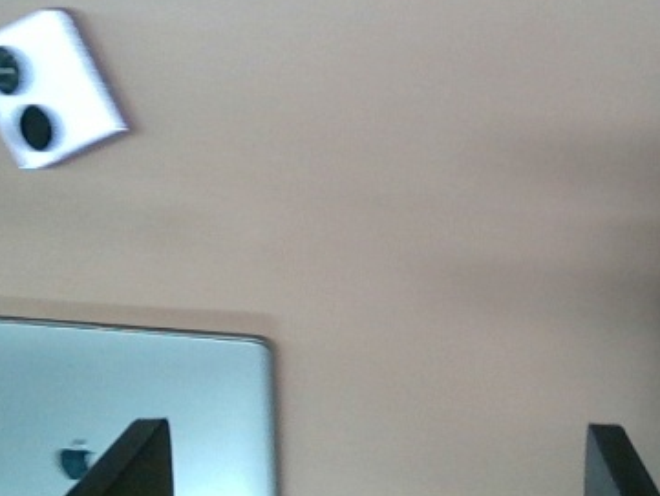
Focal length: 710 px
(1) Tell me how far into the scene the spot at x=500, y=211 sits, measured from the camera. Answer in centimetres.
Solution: About 44.8 centimetres.
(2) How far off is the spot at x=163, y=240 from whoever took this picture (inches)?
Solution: Roughly 20.0 inches from the viewpoint.
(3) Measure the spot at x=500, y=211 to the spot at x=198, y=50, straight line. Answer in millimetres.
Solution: That's roughly 218 millimetres.
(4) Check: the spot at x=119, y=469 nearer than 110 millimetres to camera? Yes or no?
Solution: no
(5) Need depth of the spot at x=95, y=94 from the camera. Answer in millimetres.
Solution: Around 472 millimetres.
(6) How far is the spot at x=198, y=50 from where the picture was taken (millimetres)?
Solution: It's 455 millimetres away.
